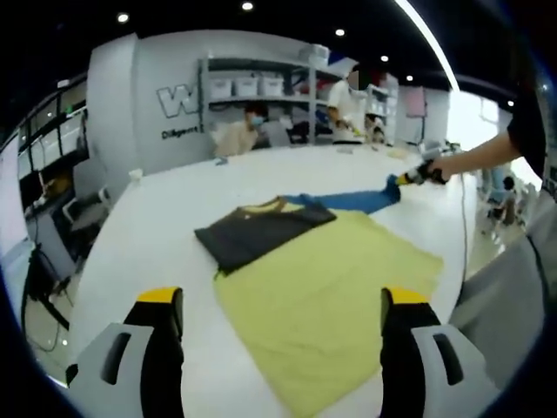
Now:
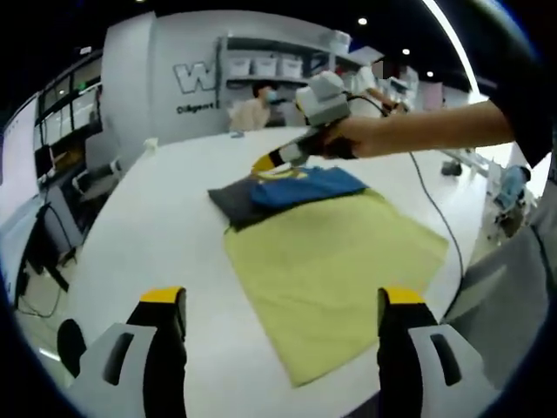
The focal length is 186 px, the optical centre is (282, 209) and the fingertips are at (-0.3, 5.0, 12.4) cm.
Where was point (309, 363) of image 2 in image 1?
[310, 401]
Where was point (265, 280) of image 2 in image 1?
[259, 329]
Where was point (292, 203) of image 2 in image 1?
[281, 239]
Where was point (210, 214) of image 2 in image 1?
[198, 257]
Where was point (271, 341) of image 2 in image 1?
[269, 384]
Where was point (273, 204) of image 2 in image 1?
[261, 242]
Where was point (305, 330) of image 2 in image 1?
[303, 374]
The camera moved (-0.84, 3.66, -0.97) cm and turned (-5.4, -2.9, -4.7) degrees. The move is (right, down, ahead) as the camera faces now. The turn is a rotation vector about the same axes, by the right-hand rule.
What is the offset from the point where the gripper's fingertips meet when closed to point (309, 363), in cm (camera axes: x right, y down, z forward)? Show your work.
Match in image 1: (310, 401)
Lens distortion: too large to triangulate
Estimated depth ≈ 13.5 cm
Right of the camera ≈ 2.7 cm
Down from the camera ≈ 15.3 cm
From the fingertips = (right, down, depth) − fingertips = (2.7, 15.3, 13.5) − (-0.3, 5.0, 12.4) = (3.0, 10.3, 1.1) cm
If I closed now, would that point be between the fingertips? no
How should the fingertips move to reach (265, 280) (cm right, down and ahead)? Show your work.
Match in image 1: (259, 329)
Lens distortion: too large to triangulate
Estimated depth ≈ 22.3 cm
Right of the camera ≈ -2.2 cm
Down from the camera ≈ 9.1 cm
From the fingertips = (right, down, depth) − fingertips = (-2.2, 9.1, 22.3) − (-0.3, 5.0, 12.4) = (-1.9, 4.1, 9.9) cm
If I closed now, would that point be between the fingertips? no
